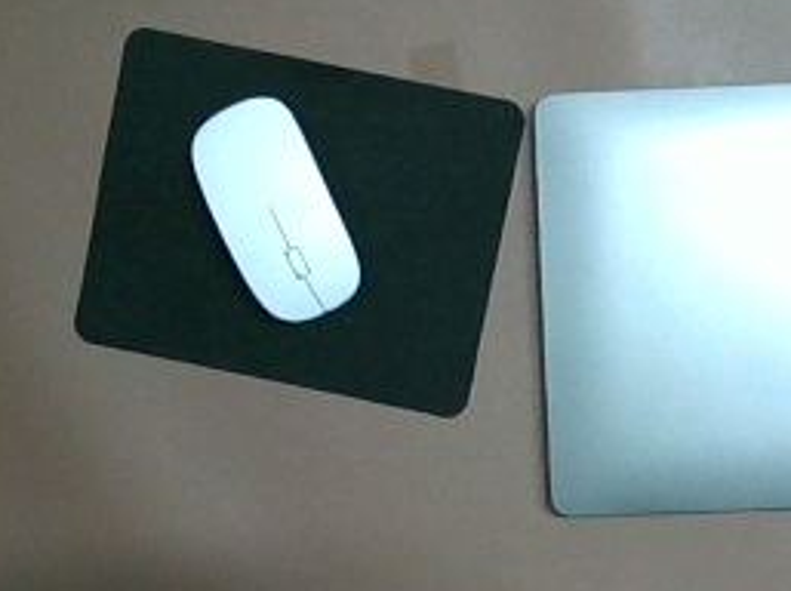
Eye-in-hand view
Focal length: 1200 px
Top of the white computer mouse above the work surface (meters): 0.023
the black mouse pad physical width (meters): 0.204
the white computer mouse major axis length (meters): 0.112
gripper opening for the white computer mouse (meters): 0.057
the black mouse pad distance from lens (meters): 0.600
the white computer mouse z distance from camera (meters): 0.583
